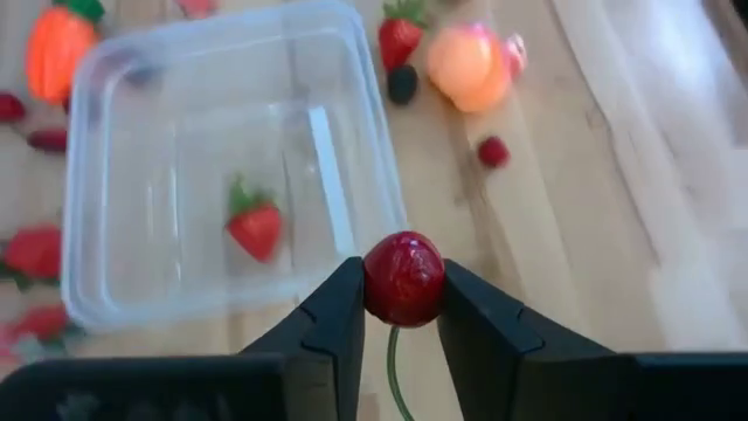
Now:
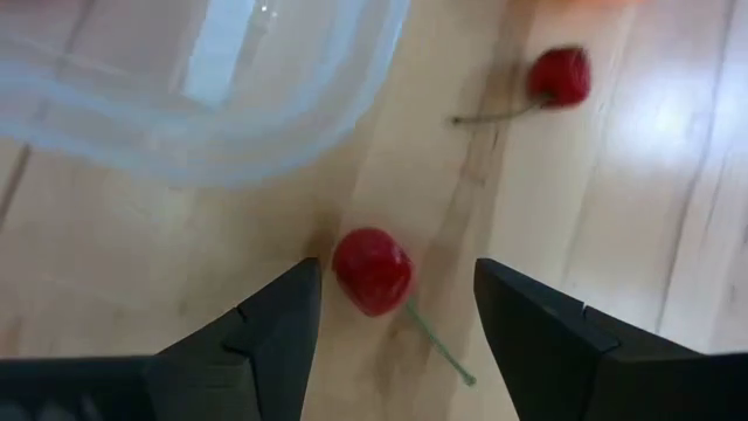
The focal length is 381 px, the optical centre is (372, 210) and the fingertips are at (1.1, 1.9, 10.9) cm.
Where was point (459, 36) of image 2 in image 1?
[430, 155]
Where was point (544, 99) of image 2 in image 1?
[491, 165]
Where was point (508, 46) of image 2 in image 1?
[459, 147]
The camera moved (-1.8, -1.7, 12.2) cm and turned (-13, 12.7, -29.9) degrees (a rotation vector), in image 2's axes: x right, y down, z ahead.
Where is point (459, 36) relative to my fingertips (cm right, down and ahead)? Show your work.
Same point in image 1: (430, 155)
Lens distortion: small
Without the rotation = (430, 155) rotated by (13, -12.7, 29.9) degrees = (392, 84)
Shift in x = 392 − 459 = -67 px
Pixels from centre = 392 − 372 = 20 px
Depth = (focal length × move right − pixels from centre × move ahead) ÷ shift = (381 × (-1.8) − 20 × 12.2) ÷ (-67) = (-685.8 − 244) ÷ (-67) = -929.8 ÷ (-67) = 13.9 cm
Right of the camera = (x − centre x) × depth ÷ focal length = (459 − 372) × 13.9 ÷ 381 = 3.2 cm
Down from the camera = (y − centre y) × depth ÷ focal length = (36 − 210) × 13.9 ÷ 381 = -6.3 cm
Offset = (right, down, depth) − fingertips = (3.2, -6.3, 13.9) − (1.1, 1.9, 10.9) = (2.1, -8.2, 3.0) cm
If I closed now, would that point be between the fingertips? no
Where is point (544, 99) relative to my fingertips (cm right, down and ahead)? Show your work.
Same point in image 1: (491, 165)
Lens distortion: small
Without the rotation = (491, 165) rotated by (13, -12.7, 29.9) degrees = (437, 126)
Shift in x = 437 − 544 = -107 px
Pixels from centre = 437 − 372 = 65 px
Depth = (focal length × move right − pixels from centre × move ahead) ÷ shift = (381 × (-1.8) − 65 × 12.2) ÷ (-107) = (-685.8 − 793) ÷ (-107) = -1478.8 ÷ (-107) = 13.8 cm
Right of the camera = (x − centre x) × depth ÷ focal length = (544 − 372) × 13.8 ÷ 381 = 6.2 cm
Down from the camera = (y − centre y) × depth ÷ focal length = (99 − 210) × 13.8 ÷ 381 = -4.0 cm
Offset = (right, down, depth) − fingertips = (6.2, -4.0, 13.8) − (1.1, 1.9, 10.9) = (5.1, -5.9, 2.9) cm
If I closed now, would that point be between the fingertips? no
